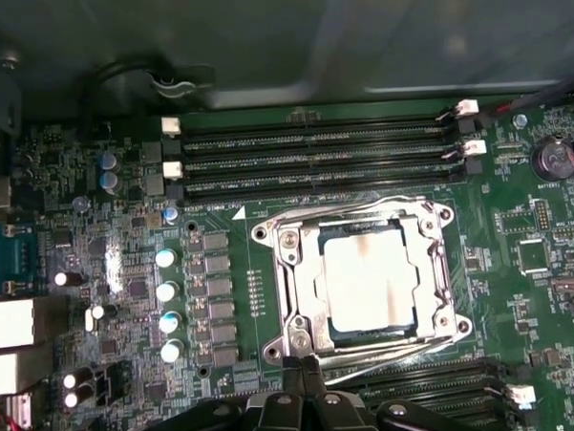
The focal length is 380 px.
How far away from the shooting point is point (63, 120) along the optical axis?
7.07 inches

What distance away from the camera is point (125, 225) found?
175 millimetres

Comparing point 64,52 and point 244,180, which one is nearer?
point 64,52

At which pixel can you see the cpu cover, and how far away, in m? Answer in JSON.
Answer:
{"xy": [294, 270], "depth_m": 0.176}

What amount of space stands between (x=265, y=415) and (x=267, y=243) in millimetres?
94

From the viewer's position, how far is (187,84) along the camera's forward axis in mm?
164

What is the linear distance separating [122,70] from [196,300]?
10.2 cm

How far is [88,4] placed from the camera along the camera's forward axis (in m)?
0.114

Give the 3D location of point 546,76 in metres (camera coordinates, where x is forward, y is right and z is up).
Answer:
(0.200, 0.137, 0.073)

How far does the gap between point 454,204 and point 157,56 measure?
156 millimetres

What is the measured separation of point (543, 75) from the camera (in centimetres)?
19.8

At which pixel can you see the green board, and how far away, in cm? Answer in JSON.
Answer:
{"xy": [119, 270], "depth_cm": 17.2}

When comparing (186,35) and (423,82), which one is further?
(423,82)

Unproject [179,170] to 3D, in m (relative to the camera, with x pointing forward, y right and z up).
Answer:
(0.162, -0.047, 0.019)

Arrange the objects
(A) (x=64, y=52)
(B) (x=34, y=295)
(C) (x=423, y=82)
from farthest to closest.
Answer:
(C) (x=423, y=82) > (B) (x=34, y=295) > (A) (x=64, y=52)

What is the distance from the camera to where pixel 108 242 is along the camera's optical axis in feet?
0.568

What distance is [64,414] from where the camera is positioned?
6.30 inches

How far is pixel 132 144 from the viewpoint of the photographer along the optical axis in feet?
0.594

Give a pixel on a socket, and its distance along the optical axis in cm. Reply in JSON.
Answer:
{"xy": [358, 206], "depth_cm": 18.7}

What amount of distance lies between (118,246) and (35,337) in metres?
0.050
